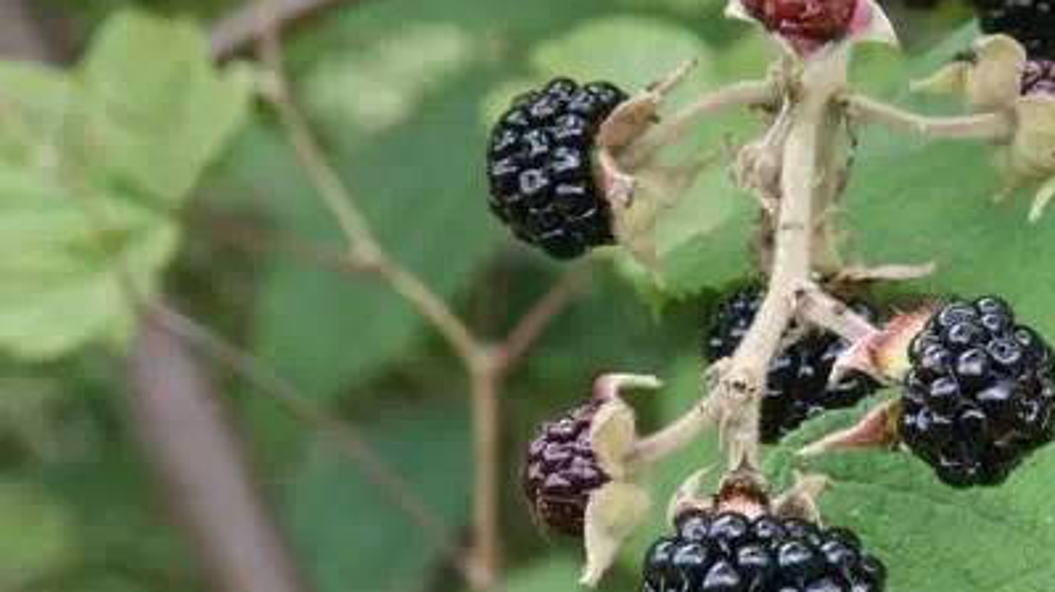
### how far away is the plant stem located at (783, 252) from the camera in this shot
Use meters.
Approx. 0.256 meters

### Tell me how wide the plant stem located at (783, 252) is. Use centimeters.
Approx. 0.3 centimeters

